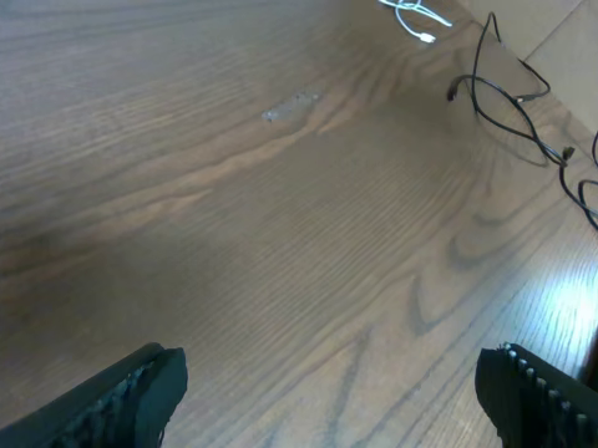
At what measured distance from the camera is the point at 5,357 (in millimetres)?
260

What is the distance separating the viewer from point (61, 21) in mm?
398

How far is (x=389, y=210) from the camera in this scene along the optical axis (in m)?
0.42

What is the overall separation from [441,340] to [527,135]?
0.40m

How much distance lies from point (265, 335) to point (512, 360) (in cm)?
24.7

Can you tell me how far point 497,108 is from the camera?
1.965 feet

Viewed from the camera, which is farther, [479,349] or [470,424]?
[479,349]

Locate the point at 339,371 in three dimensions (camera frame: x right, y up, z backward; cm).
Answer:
(3.3, -11.8, -32.3)

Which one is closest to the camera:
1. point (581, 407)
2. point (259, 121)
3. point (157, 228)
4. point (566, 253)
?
point (581, 407)

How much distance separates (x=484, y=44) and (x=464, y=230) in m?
0.43

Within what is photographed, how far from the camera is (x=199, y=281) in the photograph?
321mm

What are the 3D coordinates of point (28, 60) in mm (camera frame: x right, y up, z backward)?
(-231, 141, -366)

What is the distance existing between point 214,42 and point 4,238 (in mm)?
287

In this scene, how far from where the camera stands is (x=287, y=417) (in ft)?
0.96

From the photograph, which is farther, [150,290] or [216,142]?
[216,142]

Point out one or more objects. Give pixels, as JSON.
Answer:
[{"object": "thin black cable", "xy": [562, 156]}]

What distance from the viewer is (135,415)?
0.09m

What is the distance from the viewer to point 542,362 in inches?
3.11
